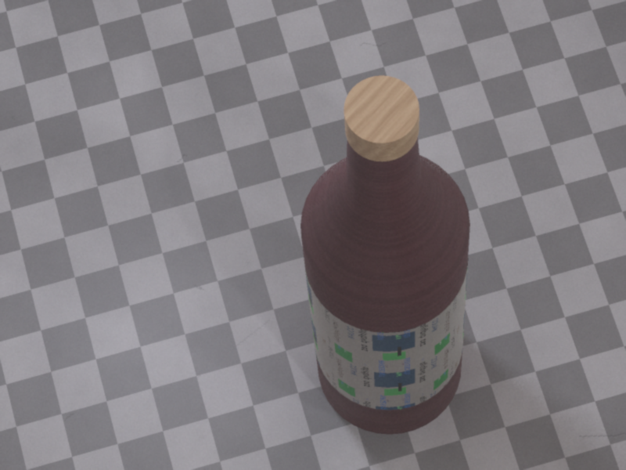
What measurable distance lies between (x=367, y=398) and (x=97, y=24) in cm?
29.4

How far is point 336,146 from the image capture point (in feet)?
3.82

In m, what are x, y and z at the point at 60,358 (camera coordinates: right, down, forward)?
(-0.135, 0.066, 1.121)

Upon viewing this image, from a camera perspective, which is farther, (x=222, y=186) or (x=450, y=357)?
(x=222, y=186)

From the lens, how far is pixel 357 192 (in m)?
0.88

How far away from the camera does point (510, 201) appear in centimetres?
114.5

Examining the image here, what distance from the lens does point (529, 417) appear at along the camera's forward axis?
109.6cm

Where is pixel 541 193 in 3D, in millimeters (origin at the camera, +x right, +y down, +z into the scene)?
(125, -23, 1147)

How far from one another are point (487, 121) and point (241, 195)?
0.469ft

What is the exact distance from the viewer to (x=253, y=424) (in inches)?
43.36

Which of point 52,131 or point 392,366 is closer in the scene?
point 392,366

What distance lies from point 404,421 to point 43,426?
0.19 metres

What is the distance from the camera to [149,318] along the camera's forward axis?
1.13 m

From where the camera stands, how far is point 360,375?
1019 millimetres

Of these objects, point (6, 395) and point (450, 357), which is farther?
point (6, 395)

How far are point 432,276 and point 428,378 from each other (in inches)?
4.78

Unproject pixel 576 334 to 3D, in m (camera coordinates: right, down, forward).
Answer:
(0.140, 0.052, 1.113)

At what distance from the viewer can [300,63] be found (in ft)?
3.89

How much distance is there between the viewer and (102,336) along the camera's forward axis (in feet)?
3.69

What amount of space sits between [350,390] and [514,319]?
118 mm

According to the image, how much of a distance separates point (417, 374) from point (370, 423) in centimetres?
7.6
